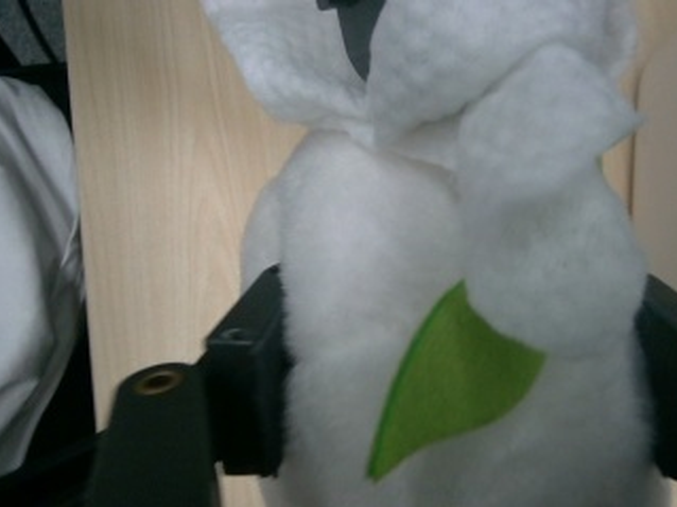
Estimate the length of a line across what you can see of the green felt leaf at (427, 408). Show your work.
Real size: about 2.8 cm
Edges: (369, 474), (496, 332)
Size in the image = sqrt((496 - 369)^2 + (474 - 332)^2) = 191 px
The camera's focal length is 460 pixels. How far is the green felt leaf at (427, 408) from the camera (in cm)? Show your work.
Depth = focal length * real size / size in the image = 460 * 2.8 / 191 = 6.7 cm
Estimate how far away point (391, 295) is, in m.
0.073
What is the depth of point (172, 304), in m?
0.260
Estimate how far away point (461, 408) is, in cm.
6.9
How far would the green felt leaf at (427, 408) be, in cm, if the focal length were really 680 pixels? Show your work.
Depth = focal length * real size / size in the image = 680 * 2.8 / 191 = 10.0 cm
